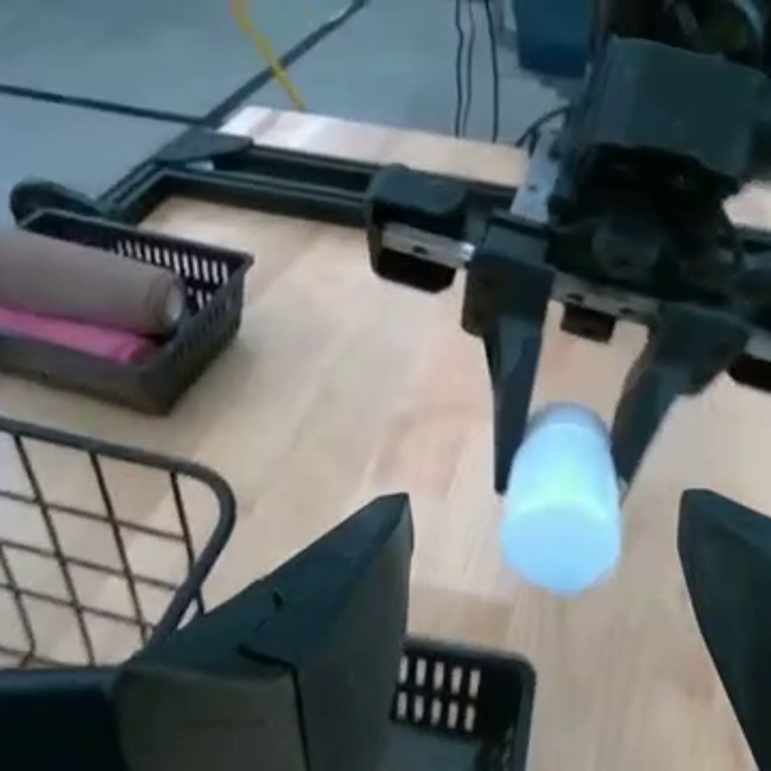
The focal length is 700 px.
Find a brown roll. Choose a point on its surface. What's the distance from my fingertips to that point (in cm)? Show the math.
Where the fingertips would meet: at (547, 514), depth ≈ 11.0 cm
Brown roll: at (52, 277), depth ≈ 37.0 cm
Ahead = object depth - fingertip depth = 37.0 - 11.0 = 26.0 cm
Right of the fingertips ≈ -24.2 cm
Down from the fingertips ≈ -8.1 cm
Total distance = √(ahead² + right² + down²) = √(26.0² + (-24.2)² + (-8.1)²) = 36.4 cm
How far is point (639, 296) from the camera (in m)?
0.249
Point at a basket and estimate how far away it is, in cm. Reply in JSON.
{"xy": [146, 384], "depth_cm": 37.3}
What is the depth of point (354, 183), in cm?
56.8
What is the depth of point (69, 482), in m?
0.361
